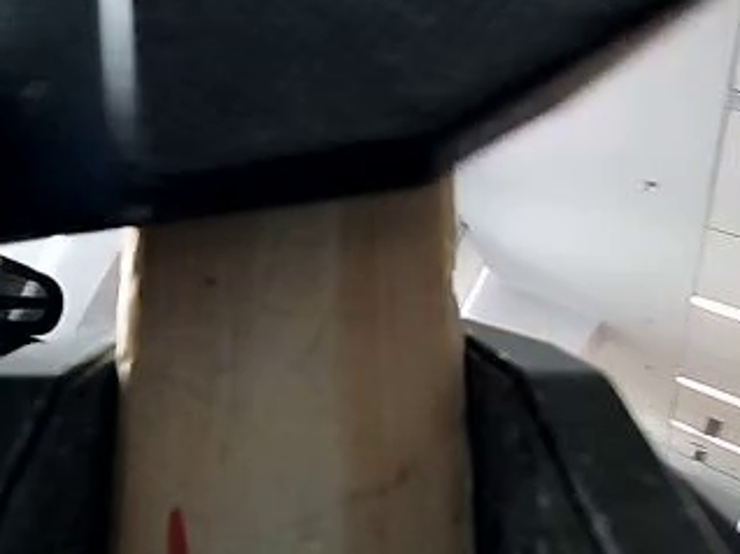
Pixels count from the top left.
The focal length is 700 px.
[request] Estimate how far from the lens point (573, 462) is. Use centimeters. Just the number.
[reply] 6.5
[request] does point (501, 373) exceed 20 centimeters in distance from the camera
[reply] No
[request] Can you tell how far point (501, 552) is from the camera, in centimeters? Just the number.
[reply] 7.4
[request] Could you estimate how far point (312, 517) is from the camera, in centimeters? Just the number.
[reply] 7.6
